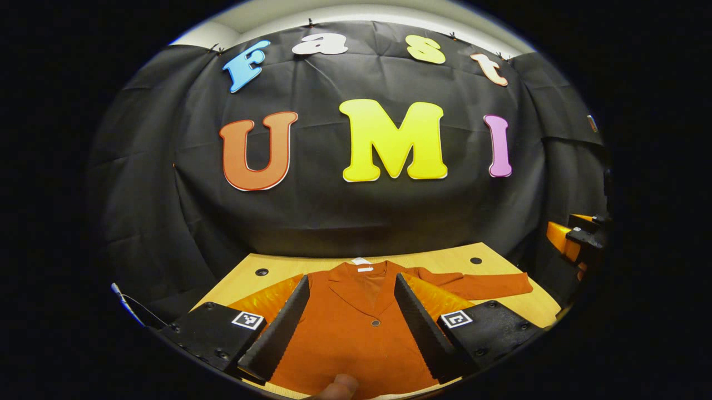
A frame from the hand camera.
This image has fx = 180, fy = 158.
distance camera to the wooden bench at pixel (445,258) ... 0.596 m
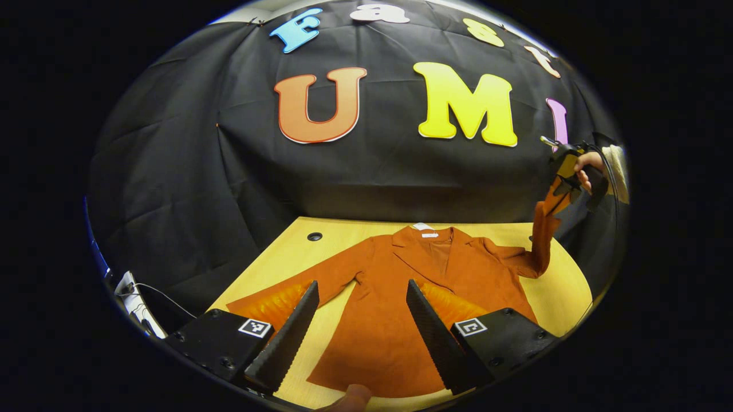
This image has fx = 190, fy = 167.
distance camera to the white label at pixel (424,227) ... 0.629 m
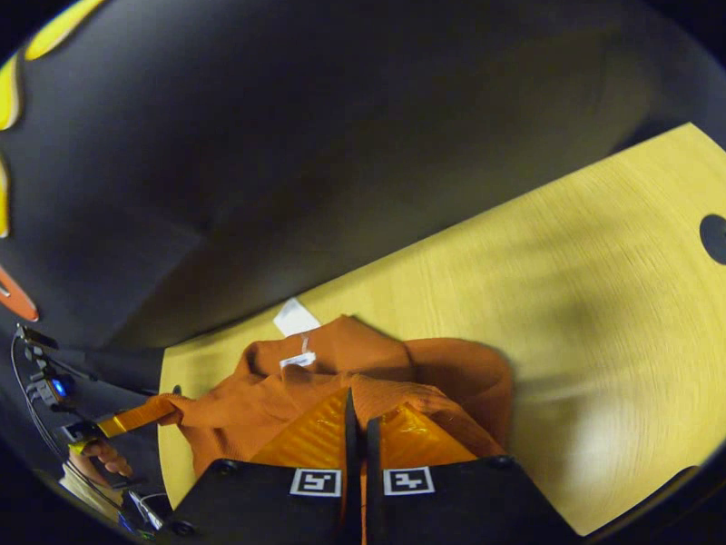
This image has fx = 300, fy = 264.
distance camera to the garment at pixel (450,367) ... 0.217 m
